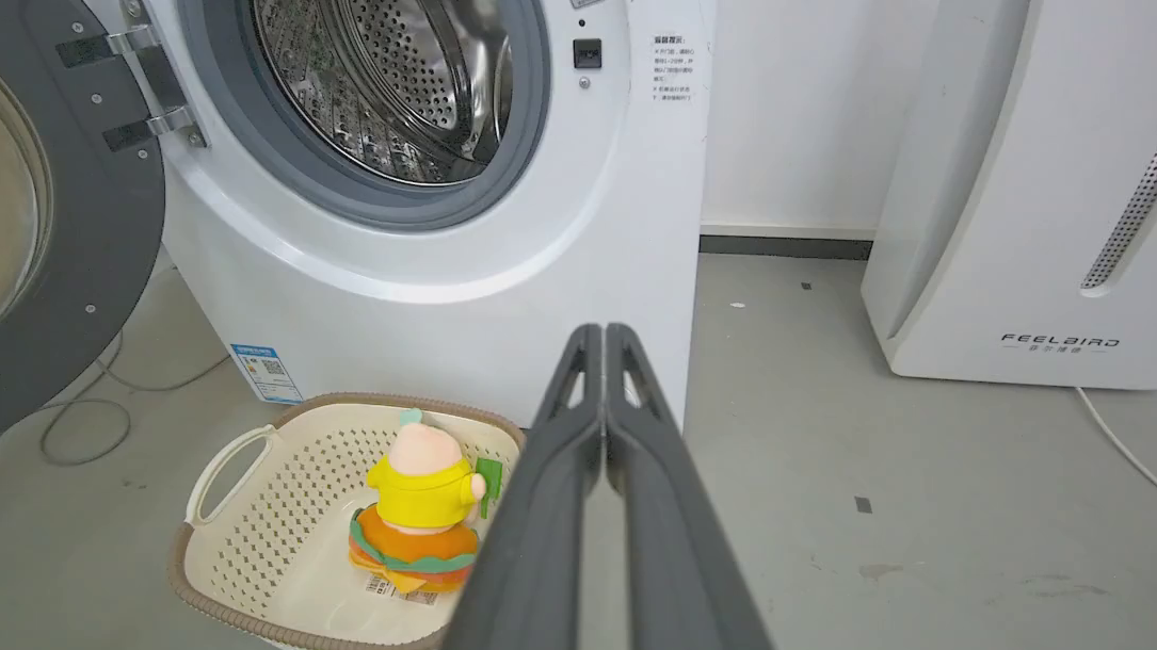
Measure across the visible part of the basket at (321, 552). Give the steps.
Physical span ≈ 25.1 cm
Endpoints: (281, 648), (389, 396)
Apparent span = sqrt((389 - 281)^2 + (648 - 396)^2) = 274 px
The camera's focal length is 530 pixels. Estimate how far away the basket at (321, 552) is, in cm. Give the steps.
Depth = focal length * physical span / apparent span = 530 * 25.1 / 274 = 48.6 cm
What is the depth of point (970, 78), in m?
0.55
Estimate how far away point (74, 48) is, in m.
0.41
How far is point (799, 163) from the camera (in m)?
0.92
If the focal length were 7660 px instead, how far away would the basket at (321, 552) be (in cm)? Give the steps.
Depth = focal length * physical span / apparent span = 7660 * 25.1 / 274 = 701.7 cm
